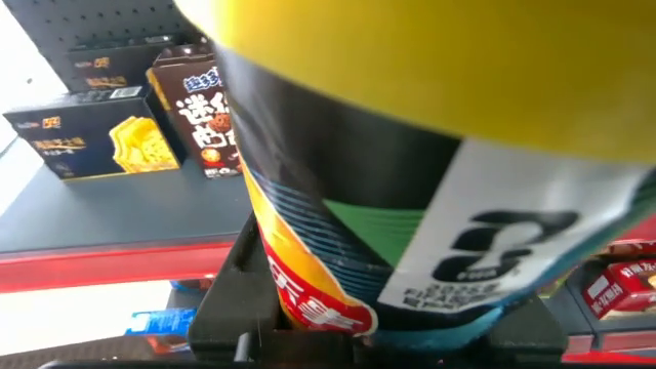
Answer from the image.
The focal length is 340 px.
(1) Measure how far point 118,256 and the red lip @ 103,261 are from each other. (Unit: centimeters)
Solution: 2 cm
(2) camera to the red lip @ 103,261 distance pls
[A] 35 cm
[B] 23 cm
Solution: [A] 35 cm
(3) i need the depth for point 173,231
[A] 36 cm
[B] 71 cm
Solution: [A] 36 cm
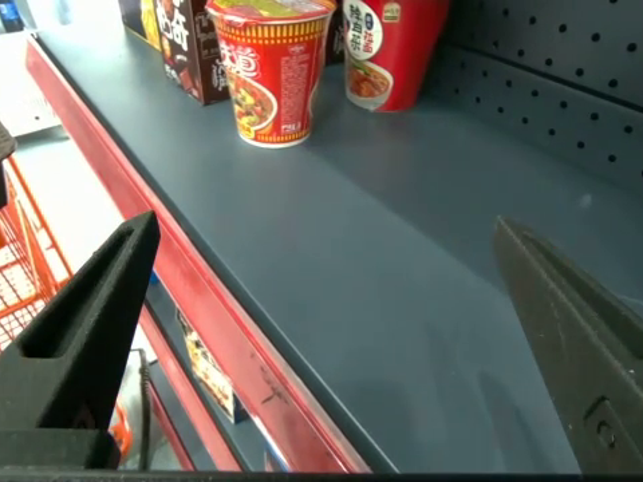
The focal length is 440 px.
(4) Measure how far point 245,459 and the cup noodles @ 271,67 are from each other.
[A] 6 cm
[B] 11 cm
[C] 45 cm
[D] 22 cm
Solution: [C] 45 cm
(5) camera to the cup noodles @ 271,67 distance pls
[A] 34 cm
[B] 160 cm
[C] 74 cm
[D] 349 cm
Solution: [A] 34 cm
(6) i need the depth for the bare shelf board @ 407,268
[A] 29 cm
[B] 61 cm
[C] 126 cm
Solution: [A] 29 cm
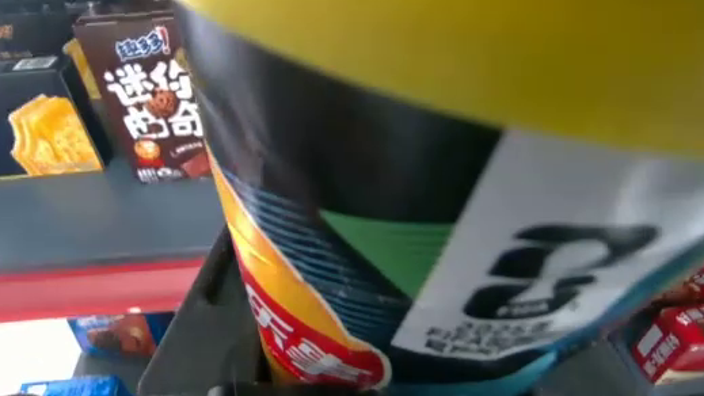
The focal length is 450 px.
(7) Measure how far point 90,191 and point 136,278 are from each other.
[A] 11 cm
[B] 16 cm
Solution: [A] 11 cm
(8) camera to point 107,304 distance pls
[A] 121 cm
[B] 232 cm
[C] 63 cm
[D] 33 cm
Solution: [D] 33 cm
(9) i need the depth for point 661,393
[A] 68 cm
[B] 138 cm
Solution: [A] 68 cm
